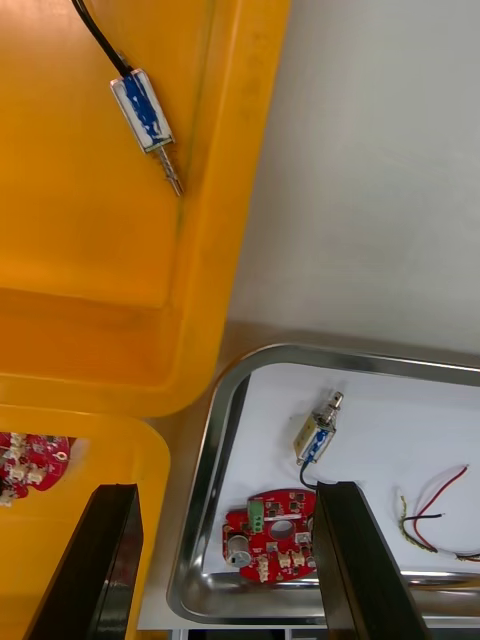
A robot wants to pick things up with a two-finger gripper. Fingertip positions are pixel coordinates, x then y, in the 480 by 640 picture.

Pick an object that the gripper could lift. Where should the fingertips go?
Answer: [[284, 430], [337, 439]]

